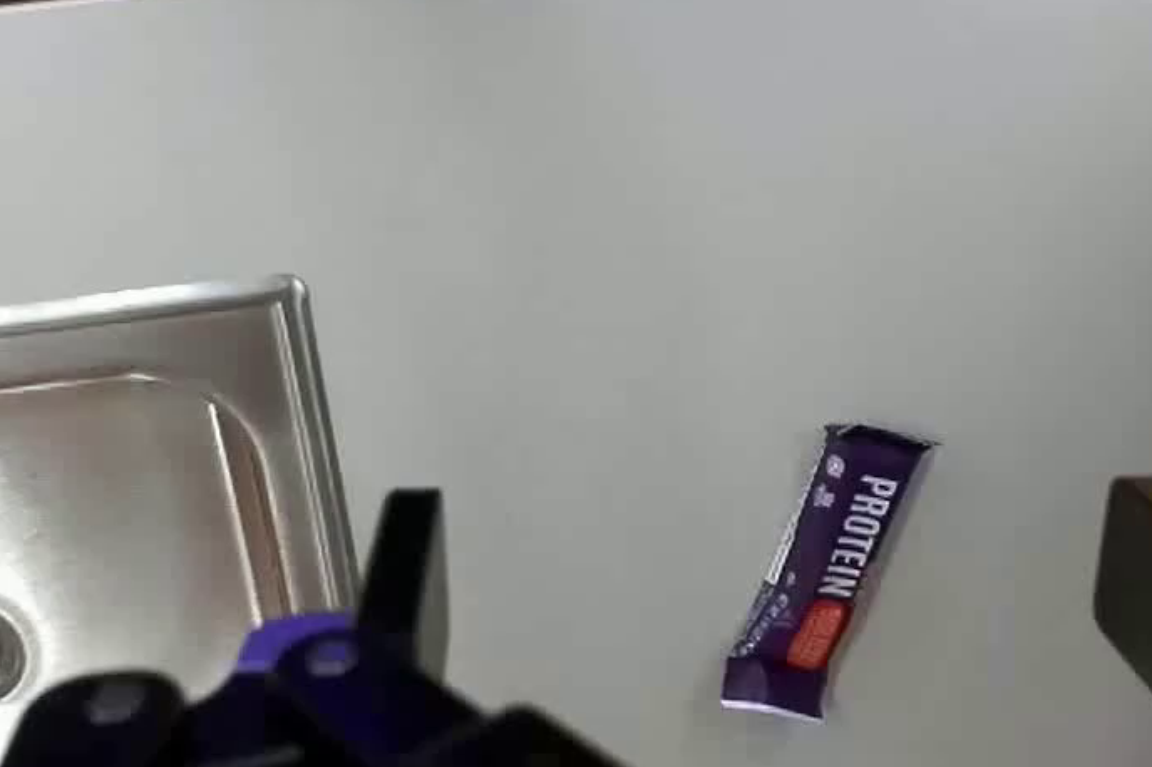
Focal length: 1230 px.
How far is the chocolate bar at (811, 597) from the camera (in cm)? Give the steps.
Actual span ≈ 13.6 cm
Opposite edges: (765, 711), (879, 430)
Span in the image = √((879 − 765)² + (711 − 430)²) = 303 px
Depth = focal length × actual span / span in the image = 1230 × 13.6 / 303 = 55.2 cm
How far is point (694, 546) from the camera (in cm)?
53.5
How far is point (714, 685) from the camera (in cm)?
56.1
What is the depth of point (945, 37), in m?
0.462
